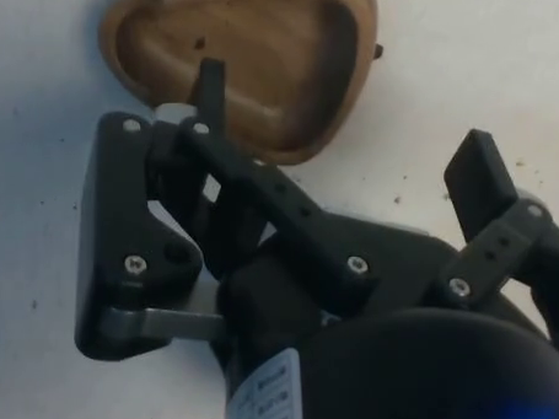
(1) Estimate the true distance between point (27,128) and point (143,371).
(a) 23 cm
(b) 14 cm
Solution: b
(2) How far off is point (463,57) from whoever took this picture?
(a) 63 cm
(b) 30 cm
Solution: b
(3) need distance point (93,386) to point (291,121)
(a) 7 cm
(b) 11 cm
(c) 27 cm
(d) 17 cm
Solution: d
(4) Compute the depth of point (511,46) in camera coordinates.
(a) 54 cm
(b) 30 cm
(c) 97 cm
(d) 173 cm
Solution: b
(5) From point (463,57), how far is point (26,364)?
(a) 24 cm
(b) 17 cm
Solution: a
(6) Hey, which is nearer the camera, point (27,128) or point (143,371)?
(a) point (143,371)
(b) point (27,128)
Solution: b
